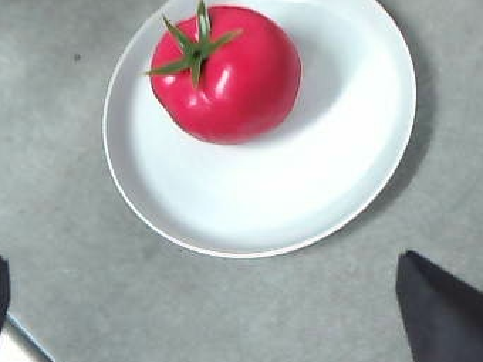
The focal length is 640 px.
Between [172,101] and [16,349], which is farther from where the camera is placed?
[16,349]

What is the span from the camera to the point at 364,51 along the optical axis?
0.38m

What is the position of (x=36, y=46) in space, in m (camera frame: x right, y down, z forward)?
(-0.148, -0.097, 0.449)

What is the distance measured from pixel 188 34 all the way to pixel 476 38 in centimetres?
16.2

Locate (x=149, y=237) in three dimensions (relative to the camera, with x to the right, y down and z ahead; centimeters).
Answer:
(-5.4, 3.4, 38.1)

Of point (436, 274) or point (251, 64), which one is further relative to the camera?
point (251, 64)

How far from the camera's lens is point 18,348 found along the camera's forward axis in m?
0.38

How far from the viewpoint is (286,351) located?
1.122ft

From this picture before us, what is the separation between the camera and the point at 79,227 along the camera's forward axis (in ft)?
1.30

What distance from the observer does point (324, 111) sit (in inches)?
14.66

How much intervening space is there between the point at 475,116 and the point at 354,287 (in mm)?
112

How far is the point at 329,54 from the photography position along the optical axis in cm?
38.2

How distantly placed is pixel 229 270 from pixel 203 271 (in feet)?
0.05

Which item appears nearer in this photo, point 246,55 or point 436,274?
point 436,274

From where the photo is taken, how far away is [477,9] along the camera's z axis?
36.9 centimetres

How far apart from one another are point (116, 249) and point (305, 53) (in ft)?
0.54

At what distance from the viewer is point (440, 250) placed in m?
0.34
